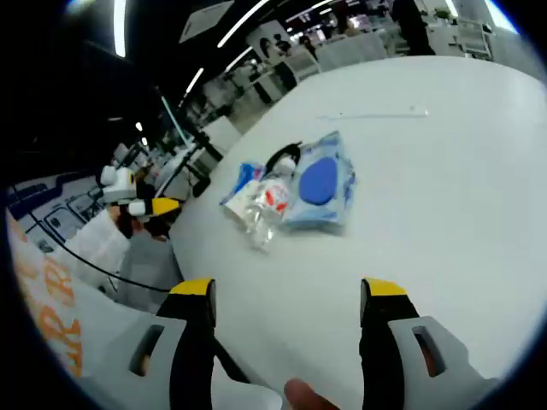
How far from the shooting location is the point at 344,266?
0.208m

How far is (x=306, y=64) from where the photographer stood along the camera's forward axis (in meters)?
2.118

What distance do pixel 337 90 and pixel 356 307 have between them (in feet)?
2.237

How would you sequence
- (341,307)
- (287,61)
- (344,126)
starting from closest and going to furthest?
(341,307)
(344,126)
(287,61)

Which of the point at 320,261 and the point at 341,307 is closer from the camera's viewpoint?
the point at 341,307

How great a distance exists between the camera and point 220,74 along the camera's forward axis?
3.680 metres

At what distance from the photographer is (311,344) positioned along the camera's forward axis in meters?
0.162

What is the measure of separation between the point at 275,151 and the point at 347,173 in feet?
0.907

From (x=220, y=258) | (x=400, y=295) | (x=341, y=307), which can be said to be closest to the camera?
(x=400, y=295)

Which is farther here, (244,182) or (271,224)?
(244,182)

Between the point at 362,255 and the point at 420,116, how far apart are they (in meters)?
0.319

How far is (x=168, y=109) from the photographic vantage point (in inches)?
20.42

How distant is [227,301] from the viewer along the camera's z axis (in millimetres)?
271

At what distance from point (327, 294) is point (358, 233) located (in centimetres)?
8.9

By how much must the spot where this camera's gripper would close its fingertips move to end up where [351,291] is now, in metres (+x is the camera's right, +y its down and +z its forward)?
(0.070, 0.052, 0.054)

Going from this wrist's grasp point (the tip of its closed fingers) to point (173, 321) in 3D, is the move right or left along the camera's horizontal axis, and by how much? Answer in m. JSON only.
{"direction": "left", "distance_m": 0.058}

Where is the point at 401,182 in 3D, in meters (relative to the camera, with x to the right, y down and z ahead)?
(0.176, -0.027, 0.226)

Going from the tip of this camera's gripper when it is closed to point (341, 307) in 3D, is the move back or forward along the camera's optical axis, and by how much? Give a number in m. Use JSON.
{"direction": "forward", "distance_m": 0.049}

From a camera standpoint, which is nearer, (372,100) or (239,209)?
(239,209)

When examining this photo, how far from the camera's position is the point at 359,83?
52.0 centimetres

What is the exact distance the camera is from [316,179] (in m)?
0.320

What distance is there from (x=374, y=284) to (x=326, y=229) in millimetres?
171

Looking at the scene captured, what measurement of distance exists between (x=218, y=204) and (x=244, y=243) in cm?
21.6

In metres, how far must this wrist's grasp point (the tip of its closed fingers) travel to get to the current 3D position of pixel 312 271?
0.113

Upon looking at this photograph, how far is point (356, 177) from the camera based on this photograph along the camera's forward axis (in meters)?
0.283

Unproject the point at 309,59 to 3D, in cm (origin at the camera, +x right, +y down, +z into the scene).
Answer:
(39.7, -205.6, 202.2)

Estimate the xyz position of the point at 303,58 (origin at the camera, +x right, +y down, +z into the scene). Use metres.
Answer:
(0.313, -2.089, 2.043)
